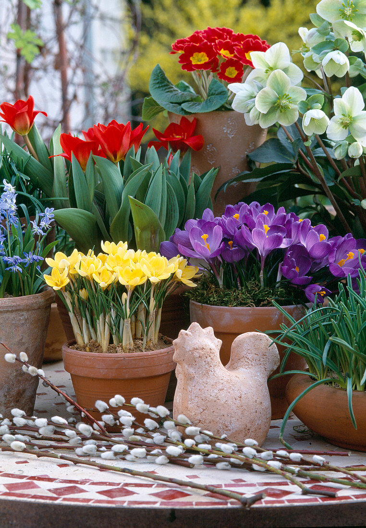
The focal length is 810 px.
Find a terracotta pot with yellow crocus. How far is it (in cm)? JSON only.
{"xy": [117, 321], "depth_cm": 88.8}
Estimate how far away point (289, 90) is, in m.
0.930
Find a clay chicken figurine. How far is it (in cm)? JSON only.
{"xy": [224, 385], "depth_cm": 81.7}
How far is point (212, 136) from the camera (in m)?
1.150
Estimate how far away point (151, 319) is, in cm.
90.2
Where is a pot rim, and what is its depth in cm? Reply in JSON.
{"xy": [247, 307], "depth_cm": 90.5}
